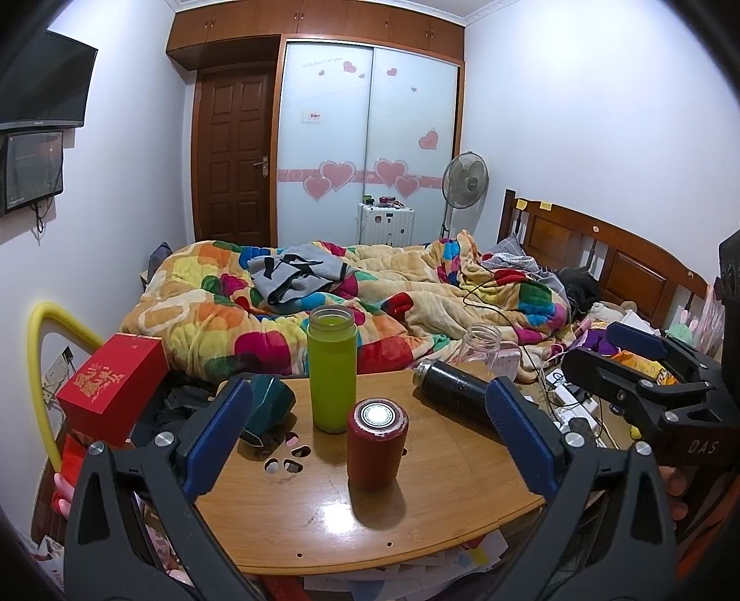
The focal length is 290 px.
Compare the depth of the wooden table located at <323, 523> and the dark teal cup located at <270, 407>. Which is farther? the dark teal cup
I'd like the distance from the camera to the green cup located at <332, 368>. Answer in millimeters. 332 millimeters
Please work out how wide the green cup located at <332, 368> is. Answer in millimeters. 60 millimeters
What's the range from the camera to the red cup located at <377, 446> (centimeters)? 24.3 centimeters
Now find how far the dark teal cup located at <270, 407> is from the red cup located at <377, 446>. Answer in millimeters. 173 millimeters
